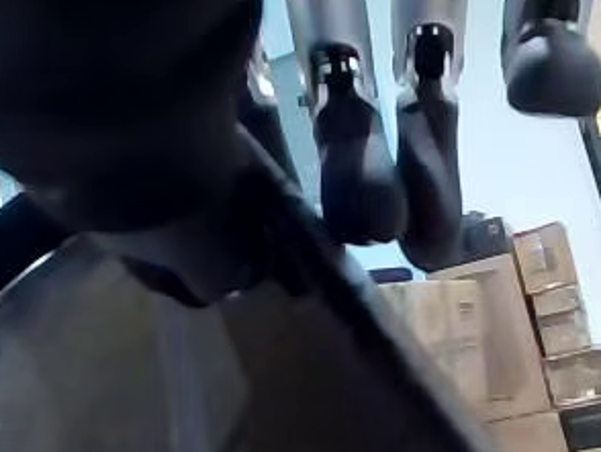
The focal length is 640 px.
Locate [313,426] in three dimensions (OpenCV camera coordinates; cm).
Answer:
(0.2, 2.7, 8.7)

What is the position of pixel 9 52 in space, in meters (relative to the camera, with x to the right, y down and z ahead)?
(-0.026, -0.016, 0.061)

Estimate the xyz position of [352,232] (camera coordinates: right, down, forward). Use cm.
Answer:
(0.8, 0.1, 10.2)

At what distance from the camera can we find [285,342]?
0.096m

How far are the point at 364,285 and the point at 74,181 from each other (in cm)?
4.1

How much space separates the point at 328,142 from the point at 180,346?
0.154 feet

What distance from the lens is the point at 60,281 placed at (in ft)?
0.535

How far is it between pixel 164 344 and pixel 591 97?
0.098m

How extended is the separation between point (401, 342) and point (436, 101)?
0.075 meters

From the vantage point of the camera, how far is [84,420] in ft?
0.460

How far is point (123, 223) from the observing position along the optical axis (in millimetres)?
77

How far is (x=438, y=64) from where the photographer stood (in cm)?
14.5

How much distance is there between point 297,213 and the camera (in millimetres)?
101

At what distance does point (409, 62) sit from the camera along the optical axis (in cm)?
14.8

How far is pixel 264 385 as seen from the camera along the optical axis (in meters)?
0.097

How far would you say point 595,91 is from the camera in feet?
0.408
